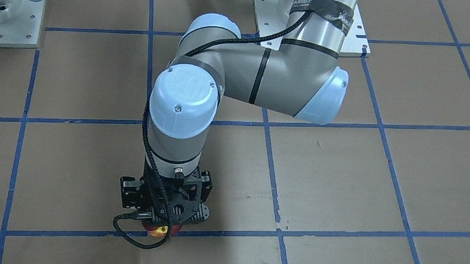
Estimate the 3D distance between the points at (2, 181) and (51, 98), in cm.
20.3
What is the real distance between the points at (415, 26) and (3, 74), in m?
0.95
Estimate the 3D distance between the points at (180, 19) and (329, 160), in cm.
47.2
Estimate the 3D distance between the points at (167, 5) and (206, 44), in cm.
58.9
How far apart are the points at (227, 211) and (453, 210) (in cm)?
42.7
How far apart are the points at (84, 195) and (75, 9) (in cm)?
48.3
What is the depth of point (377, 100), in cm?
103.0
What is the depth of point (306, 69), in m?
0.59
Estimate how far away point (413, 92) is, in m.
1.04
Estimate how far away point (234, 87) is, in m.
0.61
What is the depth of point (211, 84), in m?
0.55
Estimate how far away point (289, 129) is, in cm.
98.2
